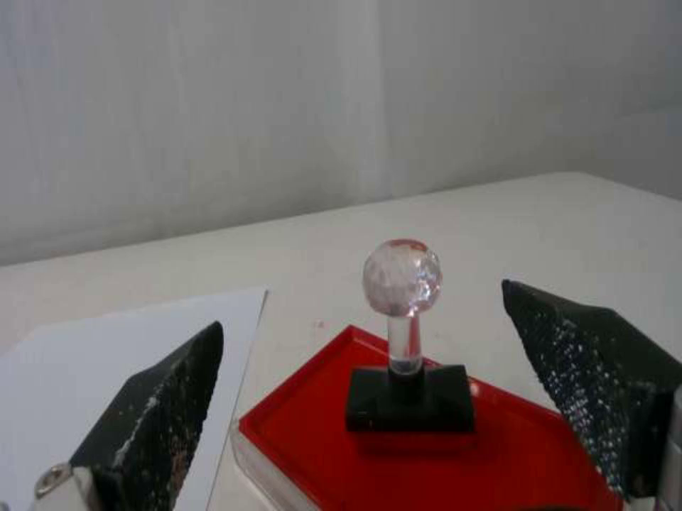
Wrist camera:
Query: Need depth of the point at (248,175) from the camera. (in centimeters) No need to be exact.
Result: 44cm
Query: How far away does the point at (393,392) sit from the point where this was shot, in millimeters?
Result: 146mm
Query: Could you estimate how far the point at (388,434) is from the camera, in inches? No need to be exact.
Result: 5in
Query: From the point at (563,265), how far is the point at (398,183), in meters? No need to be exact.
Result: 0.23m
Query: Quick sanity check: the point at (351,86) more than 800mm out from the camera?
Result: No
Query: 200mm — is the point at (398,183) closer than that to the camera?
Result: No
